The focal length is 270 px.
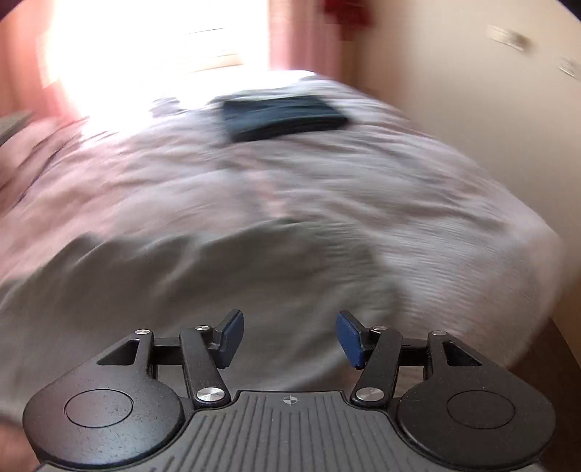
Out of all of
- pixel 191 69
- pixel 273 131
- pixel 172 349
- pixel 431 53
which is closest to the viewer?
pixel 172 349

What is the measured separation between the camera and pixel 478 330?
0.225m

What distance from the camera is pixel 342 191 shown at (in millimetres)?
411

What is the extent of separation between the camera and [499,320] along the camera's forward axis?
23.4 centimetres

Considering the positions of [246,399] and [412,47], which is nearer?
[246,399]

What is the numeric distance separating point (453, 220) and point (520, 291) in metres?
0.144

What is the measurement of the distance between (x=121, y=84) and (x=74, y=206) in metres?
1.573

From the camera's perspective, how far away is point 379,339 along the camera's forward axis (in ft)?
0.283

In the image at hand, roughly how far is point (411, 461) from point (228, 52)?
9.483ft

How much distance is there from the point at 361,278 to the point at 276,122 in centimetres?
50.2

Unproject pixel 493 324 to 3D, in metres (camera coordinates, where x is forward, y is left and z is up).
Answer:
(0.231, -0.223, -0.079)

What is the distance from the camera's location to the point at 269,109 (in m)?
0.669

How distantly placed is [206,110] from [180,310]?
79.0 cm

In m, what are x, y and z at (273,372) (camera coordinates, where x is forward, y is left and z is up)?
(0.196, 0.014, -0.093)

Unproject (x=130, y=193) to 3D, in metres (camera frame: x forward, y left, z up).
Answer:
(0.453, 0.314, 0.116)

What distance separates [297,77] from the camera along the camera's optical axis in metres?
0.999

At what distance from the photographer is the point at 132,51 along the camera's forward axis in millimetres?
1295

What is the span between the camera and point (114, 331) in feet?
0.782

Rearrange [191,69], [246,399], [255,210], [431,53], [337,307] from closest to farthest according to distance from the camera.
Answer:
[246,399] < [337,307] < [255,210] < [431,53] < [191,69]

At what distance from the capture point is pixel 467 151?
1.226 m

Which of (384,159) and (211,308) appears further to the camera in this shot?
(384,159)

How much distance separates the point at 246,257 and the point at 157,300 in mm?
105

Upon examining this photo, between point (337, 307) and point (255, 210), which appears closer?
point (337, 307)
